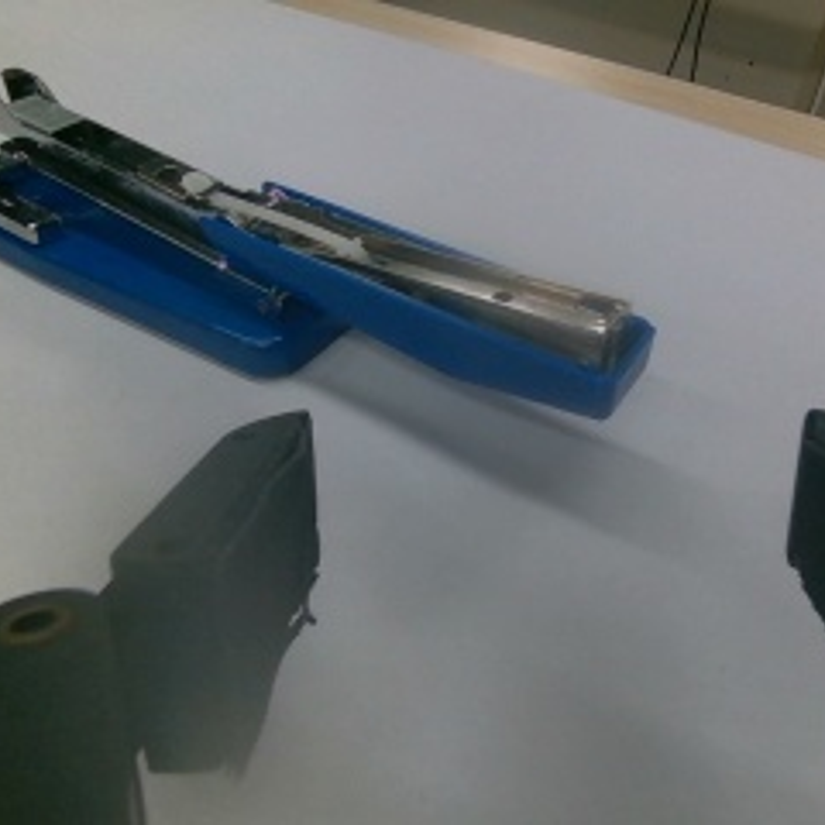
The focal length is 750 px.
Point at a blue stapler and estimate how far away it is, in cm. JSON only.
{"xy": [245, 269], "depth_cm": 18.8}
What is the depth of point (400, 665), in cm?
13.9
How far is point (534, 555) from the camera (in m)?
0.158
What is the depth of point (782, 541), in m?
0.164
